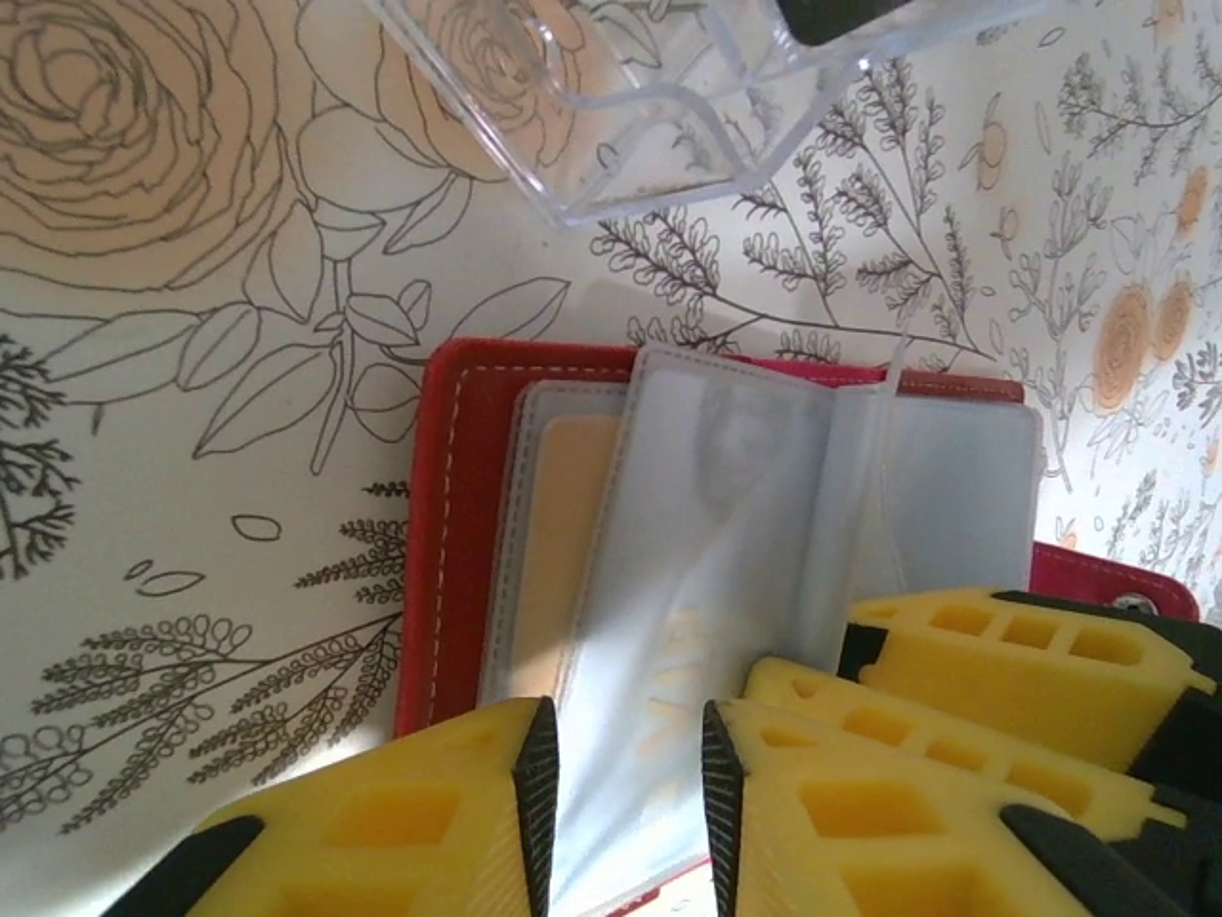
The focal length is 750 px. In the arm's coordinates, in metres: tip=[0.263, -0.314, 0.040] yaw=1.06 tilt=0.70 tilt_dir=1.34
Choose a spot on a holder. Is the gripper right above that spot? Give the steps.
Holder: pixel (451, 495)
Spot straight below the gripper: (551, 672)
Gap right in the image ≈ -0.013 m
Gap up in the image ≈ 0.029 m
Image right, in the arm's axes = (cos(yaw), sin(yaw)) = (cos(1.06), sin(1.06)) = (0.489, 0.872)
Image up, in the arm's axes = (-sin(yaw), cos(yaw)) = (-0.872, 0.489)
Move = gap right · image right + gap up · image up = -0.013 · (0.489, 0.872) + 0.029 · (-0.872, 0.489) = (-0.032, 0.003) m
Target = tip + move = (0.263, -0.314) + (-0.032, 0.003) = (0.231, -0.311) m
Length of the move = √((-0.032)² + 0.003²) = 0.032 m
Lined up (within 0.02 m)? 0.032 ≥ 0.02, so no
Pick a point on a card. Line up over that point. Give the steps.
Card: pixel (569, 512)
Spot straight below the gripper: (551, 672)
Gap right in the image ≈ 0.004 m
Gap up in the image ≈ 0.023 m
Image right, in the arm's axes = (cos(yaw), sin(yaw)) = (cos(1.06), sin(1.06)) = (0.489, 0.872)
Image up, in the arm's axes = (-sin(yaw), cos(yaw)) = (-0.872, 0.489)
Move = gap right · image right + gap up · image up = 0.004 · (0.489, 0.872) + 0.023 · (-0.872, 0.489) = (-0.018, 0.015) m
Target = tip + move = (0.263, -0.314) + (-0.018, 0.015) = (0.245, -0.299) m
Length of the move = √((-0.018)² + 0.015²) = 0.023 m
Lined up to begin with (within 0.02 m)? 0.023 ≥ 0.02, so no
